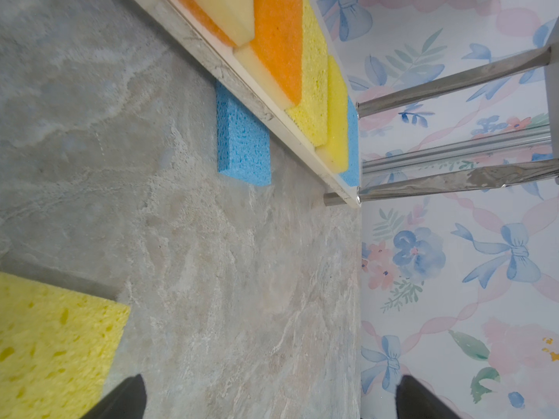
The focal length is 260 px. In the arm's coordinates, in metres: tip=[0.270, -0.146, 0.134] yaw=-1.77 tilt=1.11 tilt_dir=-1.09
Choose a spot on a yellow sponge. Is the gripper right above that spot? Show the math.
Yellow sponge: at (9, 343)
Going straight down, the gripper lands at: (105, 350)
Offset right in the picture ≈ -0.042 m
Offset up in the picture ≈ 0.011 m
Picture right, in the arm's axes = (cos(yaw), sin(yaw)) = (cos(-1.77), sin(-1.77)) = (-0.198, -0.980)
Picture up, in the arm's axes = (-sin(yaw), cos(yaw)) = (0.980, -0.198)
Move = offset right · picture right + offset up · picture up = -0.042 · (-0.198, -0.980) + 0.011 · (0.980, -0.198) = (0.019, 0.039) m
Goal = tip + move = (0.270, -0.146) + (0.019, 0.039) = (0.289, -0.107) m
Distance to move = √(0.019² + 0.039²) = 0.043 m
Lined up (within 0.02 m)? 0.043 ≥ 0.02, so no
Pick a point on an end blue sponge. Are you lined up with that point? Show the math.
End blue sponge: at (243, 137)
Going straight down, the gripper lands at: (105, 350)
Offset right in the picture ≈ 0.121 m
Offset up in the picture ≈ 0.174 m
Picture right, in the arm's axes = (cos(yaw), sin(yaw)) = (cos(-1.77), sin(-1.77)) = (-0.198, -0.980)
Picture up, in the arm's axes = (-sin(yaw), cos(yaw)) = (0.980, -0.198)
Move = offset right · picture right + offset up · picture up = 0.121 · (-0.198, -0.980) + 0.174 · (0.980, -0.198) = (0.147, -0.153) m
Goal = tip + move = (0.270, -0.146) + (0.147, -0.153) = (0.417, -0.299) m
Distance to move = √(0.147² + (-0.153)²) = 0.212 m
Lined up (within 0.02 m)? 0.212 ≥ 0.02, so no
